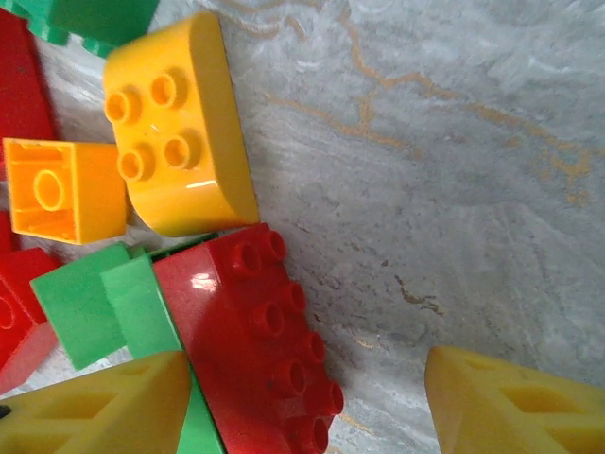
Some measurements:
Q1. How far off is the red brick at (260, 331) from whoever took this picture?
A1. 9.0 cm

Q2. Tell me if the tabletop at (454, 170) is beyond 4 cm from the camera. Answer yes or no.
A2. Yes

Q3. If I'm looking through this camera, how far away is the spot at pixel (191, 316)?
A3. 9.2 cm

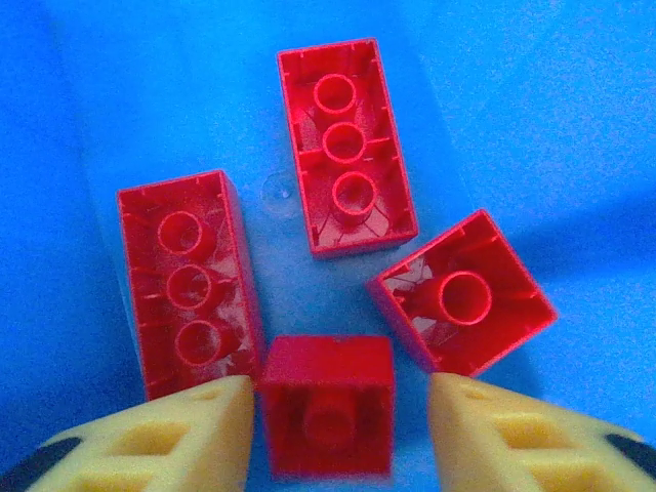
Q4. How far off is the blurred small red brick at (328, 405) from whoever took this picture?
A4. 8.6 cm

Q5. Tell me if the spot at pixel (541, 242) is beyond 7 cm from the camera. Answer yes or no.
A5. Yes

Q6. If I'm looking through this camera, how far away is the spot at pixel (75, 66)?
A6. 14.0 cm

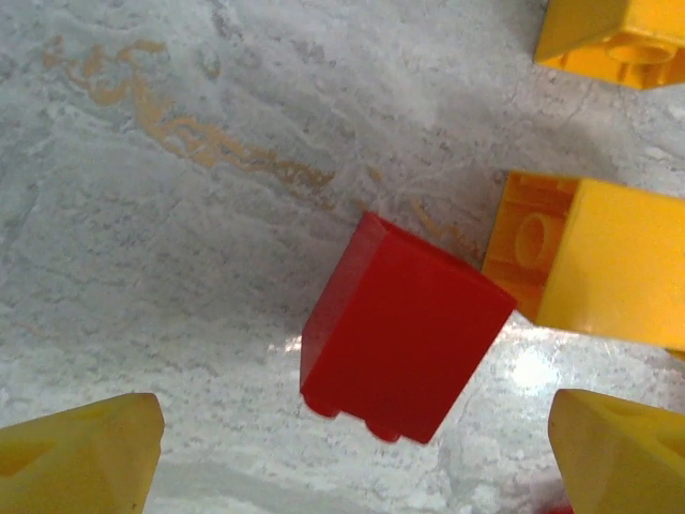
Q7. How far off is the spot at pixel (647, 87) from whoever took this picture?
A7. 10.4 cm

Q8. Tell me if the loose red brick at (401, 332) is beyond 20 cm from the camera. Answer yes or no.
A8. No

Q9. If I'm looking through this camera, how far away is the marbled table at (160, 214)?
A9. 10.6 cm

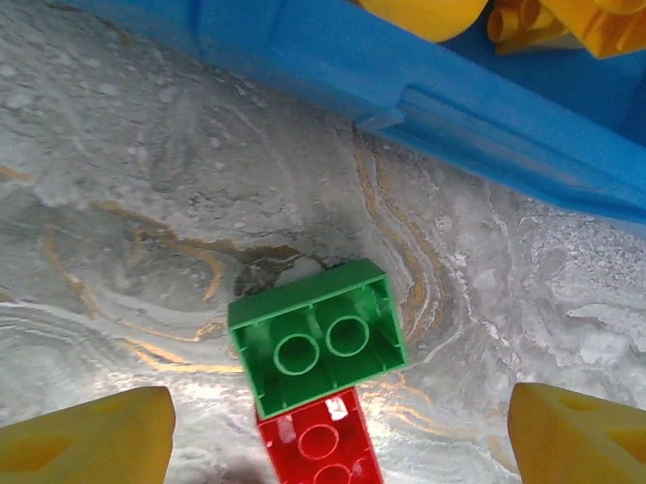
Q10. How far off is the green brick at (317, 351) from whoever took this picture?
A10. 12.7 cm

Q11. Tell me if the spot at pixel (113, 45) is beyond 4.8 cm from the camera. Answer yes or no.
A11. Yes

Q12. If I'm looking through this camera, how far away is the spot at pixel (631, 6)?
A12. 9.1 cm

